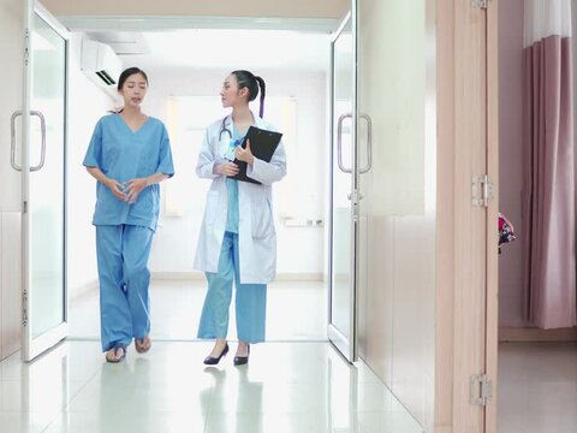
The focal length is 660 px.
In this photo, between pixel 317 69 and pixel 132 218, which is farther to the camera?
pixel 317 69

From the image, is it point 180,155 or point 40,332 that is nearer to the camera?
point 40,332

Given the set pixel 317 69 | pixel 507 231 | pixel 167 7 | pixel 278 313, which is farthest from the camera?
pixel 317 69

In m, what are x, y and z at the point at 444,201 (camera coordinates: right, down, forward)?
(0.49, -0.05, 2.12)

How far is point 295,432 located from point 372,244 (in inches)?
47.0

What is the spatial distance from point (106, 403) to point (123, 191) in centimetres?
112

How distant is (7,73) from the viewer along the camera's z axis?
10.9 feet

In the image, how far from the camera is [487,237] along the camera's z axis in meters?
2.12

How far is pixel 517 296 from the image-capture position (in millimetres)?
4073

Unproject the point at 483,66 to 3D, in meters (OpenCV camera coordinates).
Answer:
(0.61, -0.47, 2.12)

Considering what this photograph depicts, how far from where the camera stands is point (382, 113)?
2996 mm

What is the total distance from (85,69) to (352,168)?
11.5 ft

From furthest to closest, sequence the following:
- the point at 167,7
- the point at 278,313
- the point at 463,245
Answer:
the point at 278,313 > the point at 167,7 > the point at 463,245

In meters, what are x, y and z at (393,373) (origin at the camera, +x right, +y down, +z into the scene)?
(0.43, 0.64, 2.72)

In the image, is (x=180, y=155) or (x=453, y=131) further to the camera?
(x=180, y=155)

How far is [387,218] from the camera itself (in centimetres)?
287

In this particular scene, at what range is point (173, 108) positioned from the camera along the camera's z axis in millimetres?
7760

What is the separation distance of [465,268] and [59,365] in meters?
2.05

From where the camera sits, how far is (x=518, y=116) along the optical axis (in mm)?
4081

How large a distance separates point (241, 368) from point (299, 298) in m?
3.03

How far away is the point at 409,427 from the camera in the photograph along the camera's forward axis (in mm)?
2259

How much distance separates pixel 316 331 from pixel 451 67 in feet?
8.38

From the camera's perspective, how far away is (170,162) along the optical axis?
11.1ft
